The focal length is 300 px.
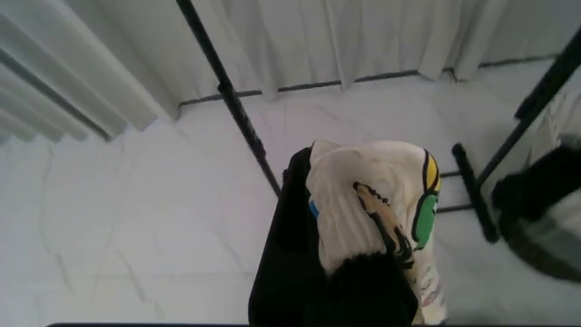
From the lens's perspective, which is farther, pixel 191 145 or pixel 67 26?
pixel 191 145

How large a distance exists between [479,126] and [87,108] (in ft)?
5.96

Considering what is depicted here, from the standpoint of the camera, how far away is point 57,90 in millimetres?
1311

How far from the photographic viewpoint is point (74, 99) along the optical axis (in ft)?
4.49

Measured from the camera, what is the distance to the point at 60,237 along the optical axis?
53.79 inches

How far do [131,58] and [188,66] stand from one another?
0.829 feet

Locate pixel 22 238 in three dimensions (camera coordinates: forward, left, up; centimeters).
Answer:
(140.5, 128.4, -35.0)

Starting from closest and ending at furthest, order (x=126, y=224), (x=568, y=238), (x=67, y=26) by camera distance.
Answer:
(x=568, y=238) < (x=67, y=26) < (x=126, y=224)

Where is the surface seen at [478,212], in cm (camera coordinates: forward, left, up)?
(106.4, -69.3, -16.9)

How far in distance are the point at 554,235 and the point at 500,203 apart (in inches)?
5.82

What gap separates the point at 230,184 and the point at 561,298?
4.060 feet

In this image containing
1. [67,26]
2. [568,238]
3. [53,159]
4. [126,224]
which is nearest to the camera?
[568,238]

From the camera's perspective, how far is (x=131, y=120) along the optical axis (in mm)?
1529

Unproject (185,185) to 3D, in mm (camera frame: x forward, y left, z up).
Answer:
(1380, 482, -94)

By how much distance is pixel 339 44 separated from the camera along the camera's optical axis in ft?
4.20

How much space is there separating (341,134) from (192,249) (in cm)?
82.1

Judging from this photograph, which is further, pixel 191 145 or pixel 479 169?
pixel 191 145

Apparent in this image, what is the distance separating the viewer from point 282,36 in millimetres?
1319

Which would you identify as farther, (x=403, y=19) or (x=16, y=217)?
(x=16, y=217)

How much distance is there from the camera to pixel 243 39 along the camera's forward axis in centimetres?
127.2

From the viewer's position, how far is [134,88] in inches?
54.32

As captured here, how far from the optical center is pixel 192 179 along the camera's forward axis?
139.0cm

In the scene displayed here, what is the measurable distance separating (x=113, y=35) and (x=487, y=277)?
1684mm
